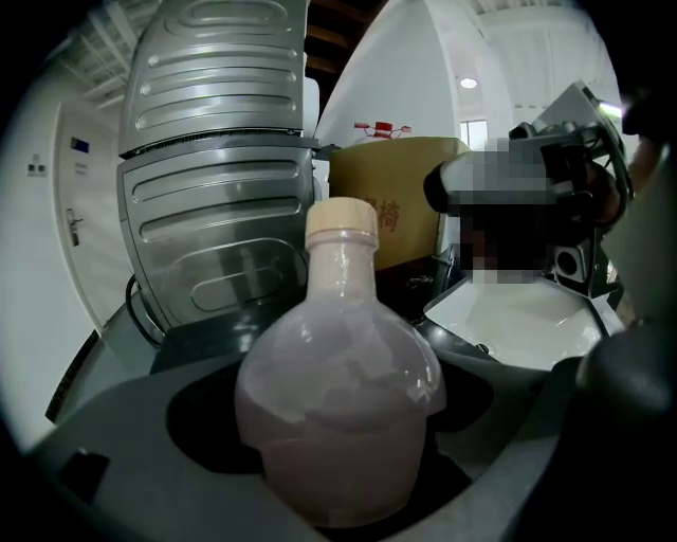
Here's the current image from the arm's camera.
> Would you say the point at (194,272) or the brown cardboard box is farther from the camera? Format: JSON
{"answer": "brown cardboard box"}
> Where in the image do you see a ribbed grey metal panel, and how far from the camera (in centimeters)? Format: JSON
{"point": [213, 213], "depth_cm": 29.8}
